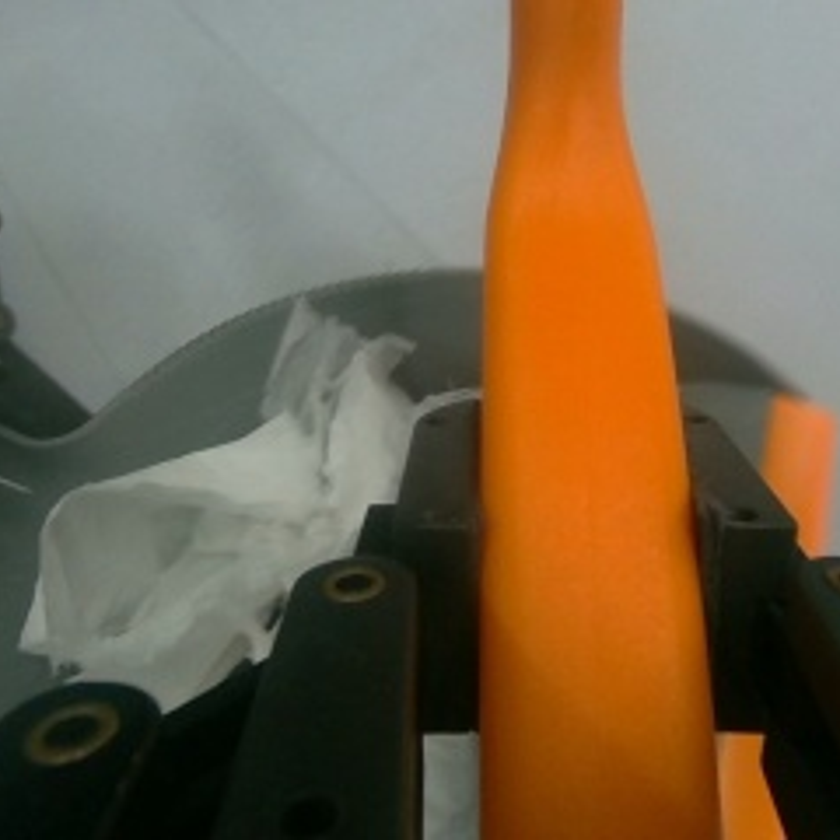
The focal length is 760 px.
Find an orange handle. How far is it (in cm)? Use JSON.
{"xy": [600, 726], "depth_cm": 7.1}
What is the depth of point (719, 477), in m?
0.085
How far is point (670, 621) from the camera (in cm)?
7.6
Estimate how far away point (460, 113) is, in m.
0.265
